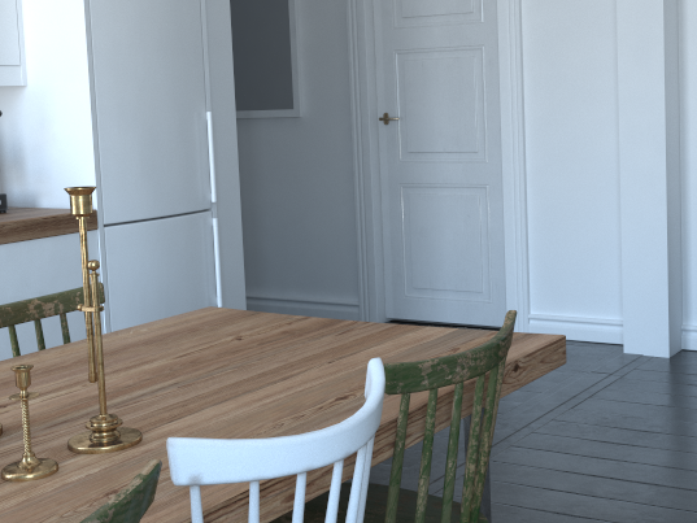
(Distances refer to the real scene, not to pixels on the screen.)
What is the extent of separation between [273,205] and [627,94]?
7.67 ft

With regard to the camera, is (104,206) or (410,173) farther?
(410,173)

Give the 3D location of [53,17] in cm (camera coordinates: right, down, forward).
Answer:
(-105, -88, 420)

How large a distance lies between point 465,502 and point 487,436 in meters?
0.12

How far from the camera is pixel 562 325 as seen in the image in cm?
568

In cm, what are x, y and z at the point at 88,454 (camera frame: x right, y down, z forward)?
(-40, 30, 182)

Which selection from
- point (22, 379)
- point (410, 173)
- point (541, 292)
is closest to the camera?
point (22, 379)

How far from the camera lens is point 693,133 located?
5.16 meters

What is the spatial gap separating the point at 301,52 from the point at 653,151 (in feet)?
7.22

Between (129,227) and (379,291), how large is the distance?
224cm

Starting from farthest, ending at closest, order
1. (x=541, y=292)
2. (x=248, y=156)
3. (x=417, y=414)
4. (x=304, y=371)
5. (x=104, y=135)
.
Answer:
(x=248, y=156)
(x=541, y=292)
(x=104, y=135)
(x=304, y=371)
(x=417, y=414)

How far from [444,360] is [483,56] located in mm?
4129

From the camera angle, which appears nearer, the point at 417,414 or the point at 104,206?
the point at 417,414

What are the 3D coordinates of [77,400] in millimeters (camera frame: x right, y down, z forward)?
(-492, 252, 2163)

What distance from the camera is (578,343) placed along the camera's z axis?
559 centimetres

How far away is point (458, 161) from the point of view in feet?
19.6

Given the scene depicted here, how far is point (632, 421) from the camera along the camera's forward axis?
4.24 meters

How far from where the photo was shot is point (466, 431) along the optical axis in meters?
2.43

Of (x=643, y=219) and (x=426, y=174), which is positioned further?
(x=426, y=174)

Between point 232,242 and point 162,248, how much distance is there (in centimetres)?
52

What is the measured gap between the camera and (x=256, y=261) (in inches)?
267

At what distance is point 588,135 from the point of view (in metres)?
5.46

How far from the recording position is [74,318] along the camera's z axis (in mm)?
4157
